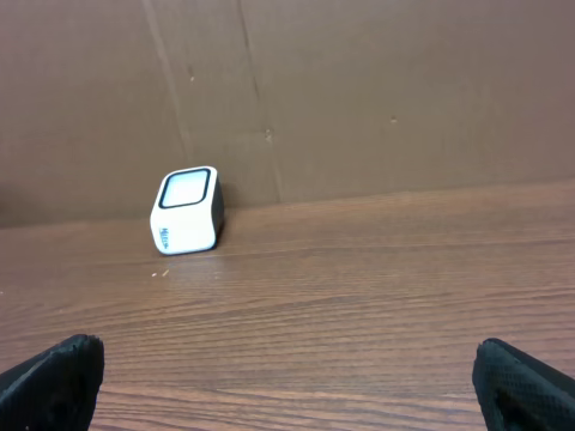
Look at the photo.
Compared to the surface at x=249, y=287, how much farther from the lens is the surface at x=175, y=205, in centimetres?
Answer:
9.9 cm
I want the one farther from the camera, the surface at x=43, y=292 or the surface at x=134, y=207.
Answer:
The surface at x=134, y=207
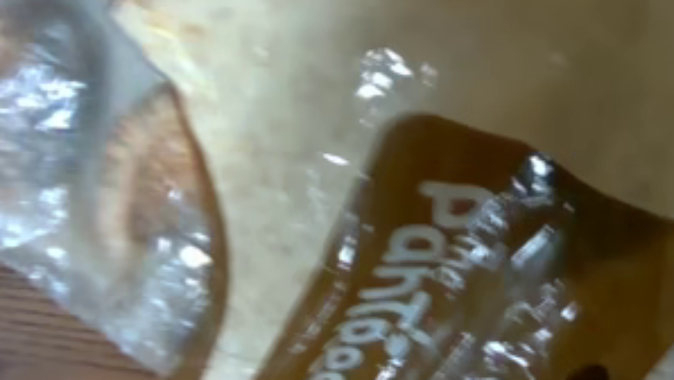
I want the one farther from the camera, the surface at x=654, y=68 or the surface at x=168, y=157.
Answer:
The surface at x=168, y=157
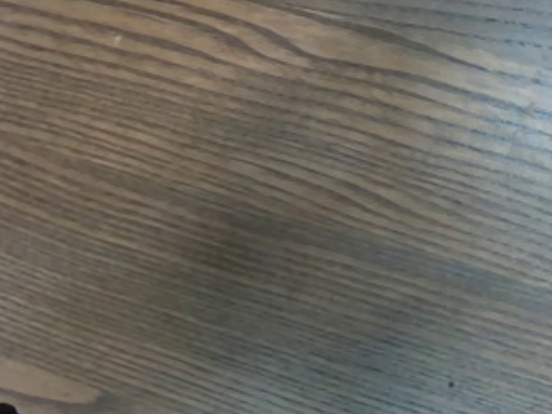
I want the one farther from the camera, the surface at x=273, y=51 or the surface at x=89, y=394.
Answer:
The surface at x=89, y=394
